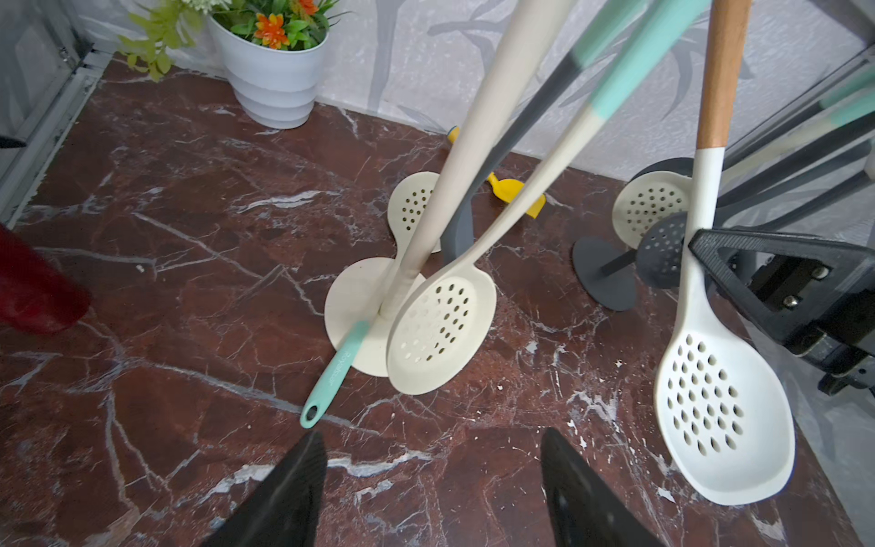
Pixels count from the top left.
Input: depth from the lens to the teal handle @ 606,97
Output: 9.9 centimeters
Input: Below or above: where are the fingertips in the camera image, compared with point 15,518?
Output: above
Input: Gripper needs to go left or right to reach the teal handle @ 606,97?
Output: right
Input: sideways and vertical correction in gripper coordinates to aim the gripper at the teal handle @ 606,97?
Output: right by 5.5 centimeters, up by 9.0 centimeters
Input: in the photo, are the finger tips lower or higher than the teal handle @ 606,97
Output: lower
